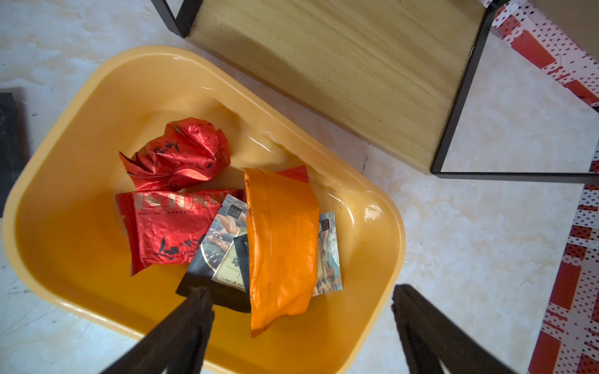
shallower of the surface at (104, 274) and the surface at (179, 115): surface at (104, 274)
camera range to the surface at (319, 255) (centimetres): 20.0
closer to viewer the surface at (62, 178) vs the surface at (376, 214): surface at (62, 178)
lens-to-surface at (114, 216) distance (centimetres): 18.0
line length the surface at (179, 115) to the surface at (62, 178) (centimetres): 8.6
distance from camera to the surface at (430, 115) (centimetres): 24.1
the surface at (104, 274) to the surface at (319, 255) straight line (centimetres): 16.7
